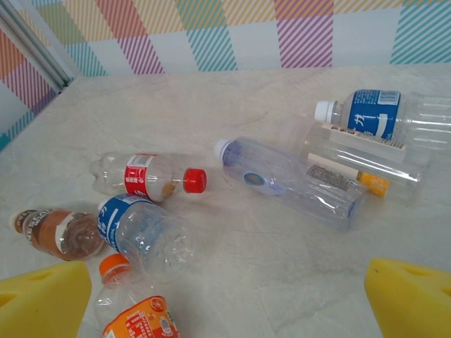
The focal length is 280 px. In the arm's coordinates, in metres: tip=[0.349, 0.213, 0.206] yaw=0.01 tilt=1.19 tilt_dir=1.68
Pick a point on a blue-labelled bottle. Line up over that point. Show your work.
Blue-labelled bottle: pixel (141, 229)
Where the gripper would land: below the image
Gap right in the image ≈ -0.114 m
Gap up in the image ≈ 0.099 m
Image right, in the arm's axes = (cos(yaw), sin(yaw)) = (cos(0.01), sin(0.01)) = (1.000, 0.010)
Image up, in the arm's axes = (-sin(yaw), cos(yaw)) = (-0.010, 1.000)
Move = gap right * image right + gap up * image up = -0.114 * (1.000, 0.010) + 0.099 * (-0.010, 1.000) = (-0.115, 0.098) m
Goal = tip + move = (0.349, 0.213) + (-0.115, 0.098) = (0.234, 0.311) m
Length of the move = sqrt((-0.115)^2 + 0.098^2) = 0.151 m
Lined up before the move (within 0.02 m)? 0.151 >= 0.02, so no
